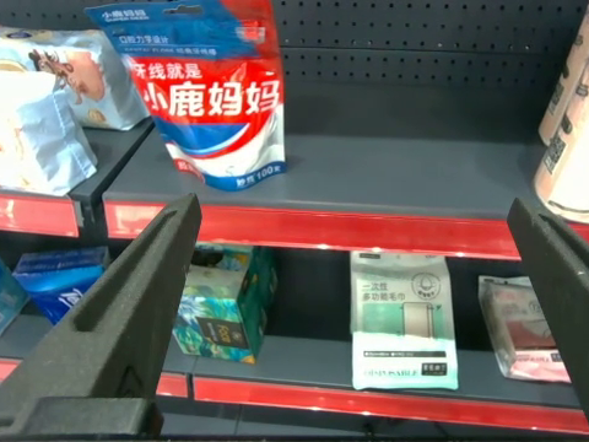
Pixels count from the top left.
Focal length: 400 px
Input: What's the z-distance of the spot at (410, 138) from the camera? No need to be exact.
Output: The camera is separated from the spot at (410, 138) by 0.49 m.
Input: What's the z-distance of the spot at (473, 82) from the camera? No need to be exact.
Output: The camera is separated from the spot at (473, 82) by 0.57 m.
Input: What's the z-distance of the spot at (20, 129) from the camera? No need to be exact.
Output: The camera is separated from the spot at (20, 129) by 0.38 m.
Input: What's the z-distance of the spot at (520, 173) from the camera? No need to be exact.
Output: The camera is separated from the spot at (520, 173) by 0.43 m.
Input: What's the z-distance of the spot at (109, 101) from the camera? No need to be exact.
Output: The camera is separated from the spot at (109, 101) by 0.49 m.
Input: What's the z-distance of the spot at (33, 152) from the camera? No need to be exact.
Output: The camera is separated from the spot at (33, 152) by 0.40 m.
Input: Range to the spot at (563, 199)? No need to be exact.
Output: In camera coordinates, the spot at (563, 199) has a depth of 0.37 m.
